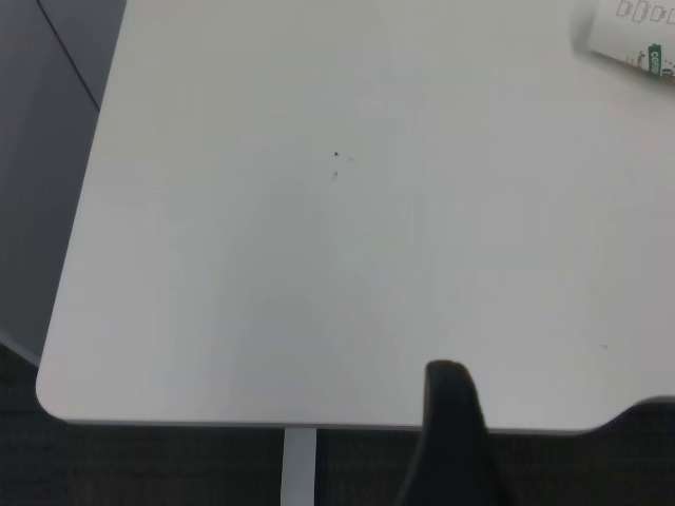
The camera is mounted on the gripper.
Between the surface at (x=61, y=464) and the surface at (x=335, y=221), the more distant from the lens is the surface at (x=61, y=464).
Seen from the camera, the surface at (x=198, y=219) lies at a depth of 0.56 meters.
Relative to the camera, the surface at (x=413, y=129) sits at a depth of 0.59 meters.
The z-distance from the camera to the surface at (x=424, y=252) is 0.53 meters.
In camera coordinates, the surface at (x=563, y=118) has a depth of 0.58 meters.
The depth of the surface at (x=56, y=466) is 1.45 meters.
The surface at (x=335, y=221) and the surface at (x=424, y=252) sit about 0.08 meters from each other.
